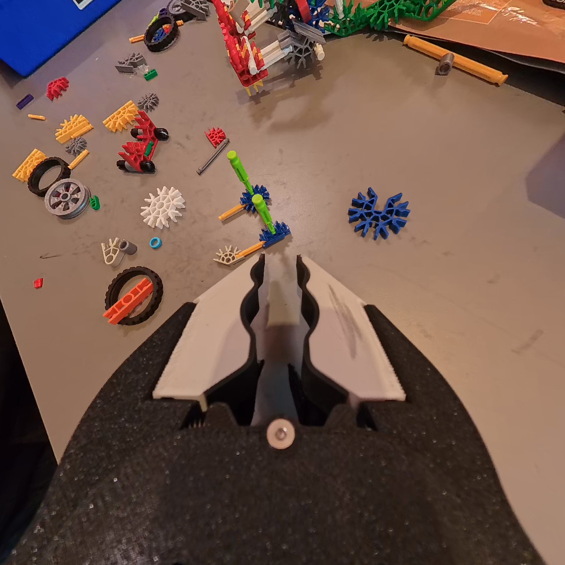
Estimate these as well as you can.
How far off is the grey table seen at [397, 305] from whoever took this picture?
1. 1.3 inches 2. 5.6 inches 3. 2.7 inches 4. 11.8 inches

2. 5.6 inches

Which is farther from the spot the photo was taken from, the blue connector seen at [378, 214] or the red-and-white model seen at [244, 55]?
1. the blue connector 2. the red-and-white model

2. the red-and-white model

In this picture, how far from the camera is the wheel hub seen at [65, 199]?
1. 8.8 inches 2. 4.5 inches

1. 8.8 inches

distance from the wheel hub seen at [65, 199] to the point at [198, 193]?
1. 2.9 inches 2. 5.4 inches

2. 5.4 inches

